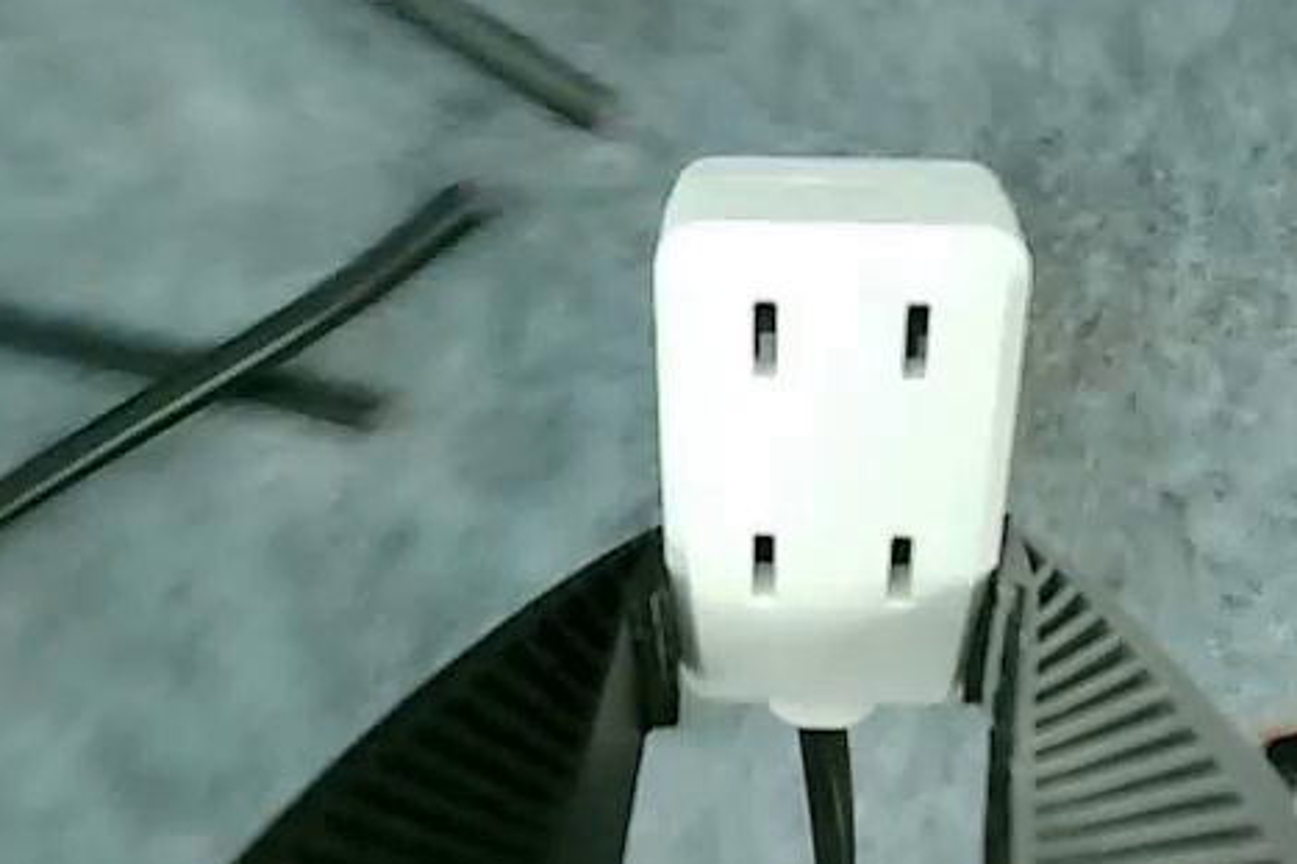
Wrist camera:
More than 6 centimetres wide: is that true of the white plug located at (840, 301)? True or false?
=> false
Determine the length of the white plug located at (840, 301). A rough figure will do.
=> roughly 6 centimetres
Depth reading at the white plug located at (840, 301)? A rough figure will do.
=> roughly 10 centimetres
